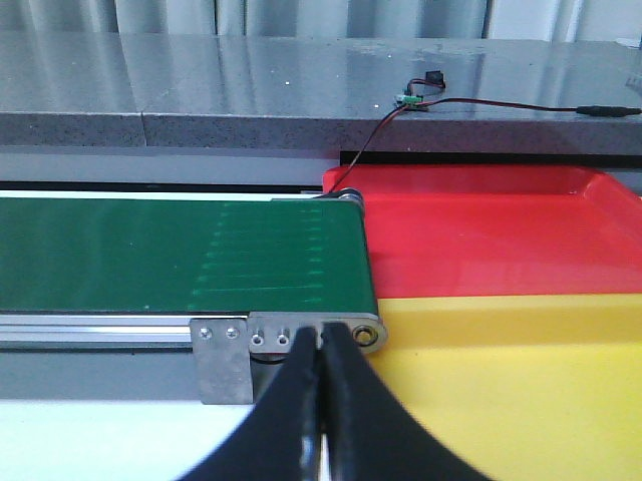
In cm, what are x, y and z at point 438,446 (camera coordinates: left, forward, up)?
(-1.6, 6.7, -2.9)

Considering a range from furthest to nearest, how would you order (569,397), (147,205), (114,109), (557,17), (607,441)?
(557,17), (114,109), (147,205), (569,397), (607,441)

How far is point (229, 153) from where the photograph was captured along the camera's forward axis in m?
0.58

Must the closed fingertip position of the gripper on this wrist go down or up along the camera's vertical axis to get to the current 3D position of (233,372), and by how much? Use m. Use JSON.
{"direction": "down", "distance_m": 0.057}

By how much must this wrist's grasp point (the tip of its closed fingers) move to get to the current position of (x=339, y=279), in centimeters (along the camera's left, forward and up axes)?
(-1.1, 20.4, -0.1)

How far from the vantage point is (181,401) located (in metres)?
0.32

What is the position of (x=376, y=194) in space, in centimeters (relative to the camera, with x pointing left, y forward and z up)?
(-6.9, 58.5, 4.0)

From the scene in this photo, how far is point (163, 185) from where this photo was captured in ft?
1.98

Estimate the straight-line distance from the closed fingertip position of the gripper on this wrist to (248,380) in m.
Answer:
0.21

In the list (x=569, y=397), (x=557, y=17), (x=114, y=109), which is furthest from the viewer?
(x=557, y=17)

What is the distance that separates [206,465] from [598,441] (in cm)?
30.5

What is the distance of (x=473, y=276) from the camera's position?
44.7cm

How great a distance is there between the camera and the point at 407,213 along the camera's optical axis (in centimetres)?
55.2

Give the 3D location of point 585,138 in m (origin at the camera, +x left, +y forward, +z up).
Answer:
(-0.295, 0.551, 0.100)

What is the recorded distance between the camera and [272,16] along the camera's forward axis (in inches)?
43.41

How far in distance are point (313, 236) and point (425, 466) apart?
30.8 centimetres

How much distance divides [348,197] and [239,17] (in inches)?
31.98

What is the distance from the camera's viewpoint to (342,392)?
83 millimetres

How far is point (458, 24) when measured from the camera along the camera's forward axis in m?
1.11

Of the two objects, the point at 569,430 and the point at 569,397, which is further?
the point at 569,397

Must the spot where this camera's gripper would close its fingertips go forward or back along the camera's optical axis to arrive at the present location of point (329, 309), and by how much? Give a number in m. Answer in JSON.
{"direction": "forward", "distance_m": 0.175}

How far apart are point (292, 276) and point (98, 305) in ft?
0.39

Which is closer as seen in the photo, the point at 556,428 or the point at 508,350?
the point at 556,428

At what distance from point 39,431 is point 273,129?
0.36m

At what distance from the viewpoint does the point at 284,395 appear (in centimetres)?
8.2

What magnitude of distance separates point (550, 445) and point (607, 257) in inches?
10.05

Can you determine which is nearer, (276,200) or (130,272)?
(130,272)
